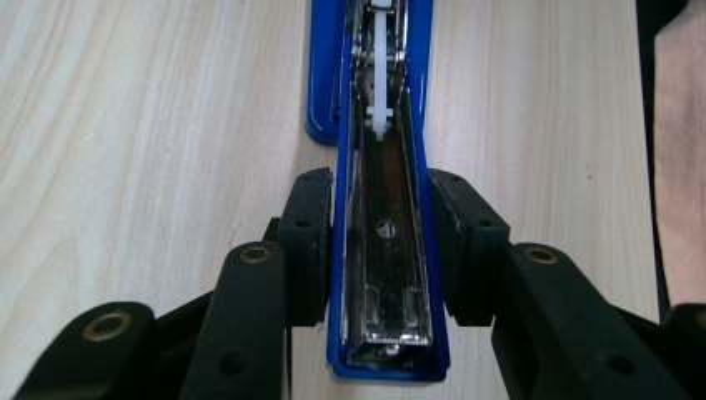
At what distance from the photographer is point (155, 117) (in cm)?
14.8

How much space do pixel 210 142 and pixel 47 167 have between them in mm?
62

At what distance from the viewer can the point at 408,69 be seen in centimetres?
11.4

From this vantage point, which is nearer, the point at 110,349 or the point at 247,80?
the point at 110,349

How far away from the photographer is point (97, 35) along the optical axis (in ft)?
0.504

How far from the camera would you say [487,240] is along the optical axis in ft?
0.235

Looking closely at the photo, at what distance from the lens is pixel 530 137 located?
6.47 inches

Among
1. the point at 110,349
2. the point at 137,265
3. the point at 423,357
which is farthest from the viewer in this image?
the point at 137,265

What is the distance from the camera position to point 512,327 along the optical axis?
0.070 metres

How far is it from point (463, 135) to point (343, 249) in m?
0.103

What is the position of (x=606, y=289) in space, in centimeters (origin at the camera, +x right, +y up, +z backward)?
(10.7, -3.8, -15.1)

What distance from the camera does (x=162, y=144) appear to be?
146 millimetres

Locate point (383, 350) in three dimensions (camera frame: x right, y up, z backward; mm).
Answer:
(6, -30, -72)

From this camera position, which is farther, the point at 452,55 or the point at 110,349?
the point at 452,55

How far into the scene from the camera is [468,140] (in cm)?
16.0

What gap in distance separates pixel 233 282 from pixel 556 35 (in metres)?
0.195

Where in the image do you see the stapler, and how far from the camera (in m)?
(378, 125), 0.099 m

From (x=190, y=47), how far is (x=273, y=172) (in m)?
0.068
